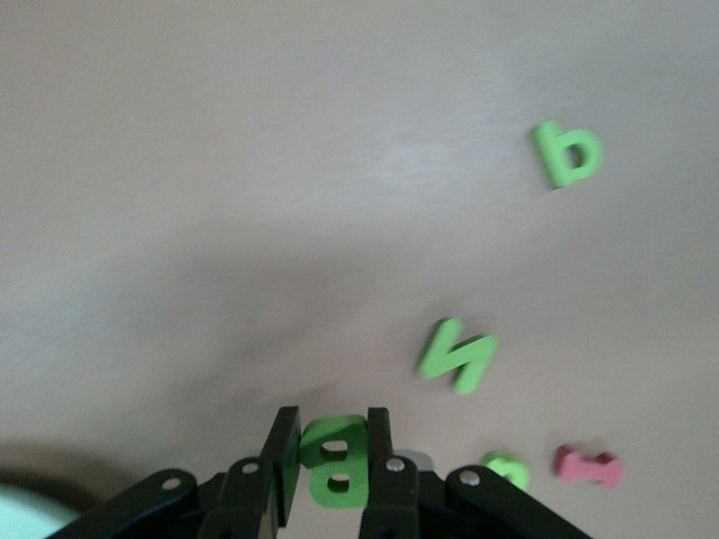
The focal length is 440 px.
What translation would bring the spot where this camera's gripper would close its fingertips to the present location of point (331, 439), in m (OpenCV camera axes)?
(0.001, -0.004, -0.019)

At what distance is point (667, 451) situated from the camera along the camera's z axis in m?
0.234

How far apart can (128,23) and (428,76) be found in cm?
13.7

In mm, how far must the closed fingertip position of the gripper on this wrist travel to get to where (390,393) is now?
63

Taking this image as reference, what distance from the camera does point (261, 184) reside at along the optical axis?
0.205 meters

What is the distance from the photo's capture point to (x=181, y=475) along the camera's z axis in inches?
4.36

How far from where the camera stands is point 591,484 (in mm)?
233

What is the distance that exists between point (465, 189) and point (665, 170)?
101 millimetres

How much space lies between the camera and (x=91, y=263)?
0.205m

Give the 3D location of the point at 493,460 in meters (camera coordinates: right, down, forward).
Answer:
(0.068, 0.099, 0.224)

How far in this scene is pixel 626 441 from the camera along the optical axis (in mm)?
232

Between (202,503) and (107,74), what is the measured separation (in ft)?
0.613

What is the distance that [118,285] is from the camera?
0.208 m

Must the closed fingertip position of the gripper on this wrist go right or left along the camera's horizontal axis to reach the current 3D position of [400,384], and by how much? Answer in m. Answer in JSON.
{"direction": "right", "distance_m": 0.030}

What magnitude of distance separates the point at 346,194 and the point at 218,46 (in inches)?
3.48

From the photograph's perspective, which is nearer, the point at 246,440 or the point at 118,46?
the point at 118,46

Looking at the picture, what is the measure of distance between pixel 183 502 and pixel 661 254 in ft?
0.773

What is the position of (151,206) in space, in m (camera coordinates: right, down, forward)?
(-0.099, -0.031, 0.203)

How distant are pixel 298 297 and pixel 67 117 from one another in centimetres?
13.3

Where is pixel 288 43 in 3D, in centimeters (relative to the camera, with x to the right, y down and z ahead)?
(-3.4, -10.4, 19.7)

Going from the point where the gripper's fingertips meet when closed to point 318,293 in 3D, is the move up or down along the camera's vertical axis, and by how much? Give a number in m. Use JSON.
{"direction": "up", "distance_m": 0.049}

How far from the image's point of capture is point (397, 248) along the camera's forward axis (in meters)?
0.212

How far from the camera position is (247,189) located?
20.5cm
